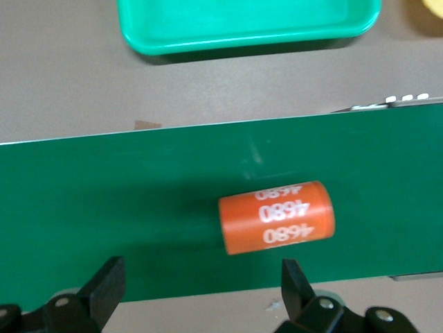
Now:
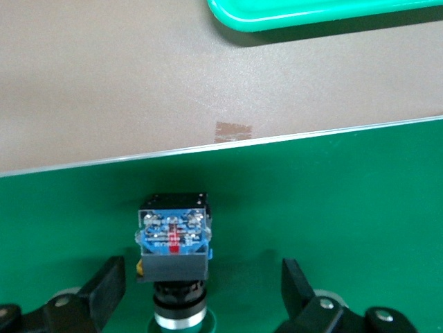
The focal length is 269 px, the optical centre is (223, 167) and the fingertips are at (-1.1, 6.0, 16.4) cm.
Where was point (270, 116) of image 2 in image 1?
[175, 116]
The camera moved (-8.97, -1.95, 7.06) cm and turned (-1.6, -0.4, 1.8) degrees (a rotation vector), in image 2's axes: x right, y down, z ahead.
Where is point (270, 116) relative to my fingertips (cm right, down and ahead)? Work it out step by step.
Same point in image 1: (175, 116)
Lens distortion: small
Without the rotation = (175, 116) rotated by (1.6, 0.4, -1.8) degrees = (175, 110)
Parallax in x = 175 − 270 = -95 px
Pixels from centre = 175 − 223 = -48 px
Depth = (focal length × move right − pixels from centre × move ahead) ÷ parallax = (269 × (-8.97) − (-48) × 7.06) ÷ (-95) = (-2412.93 − (-338.88)) ÷ (-95) = -2074.05 ÷ (-95) = 21.8 cm
Right of the camera = (x − centre x) × depth ÷ focal length = (270 − 223) × 21.8 ÷ 269 = 3.8 cm
Down from the camera = (y − centre y) × depth ÷ focal length = (116 − 167) × 21.8 ÷ 269 = -4.1 cm
From the fingertips = (right, down, depth) − fingertips = (3.8, -4.1, 21.8) − (-1.1, 6.0, 16.4) = (4.9, -10.1, 5.4) cm
Between the fingers? no
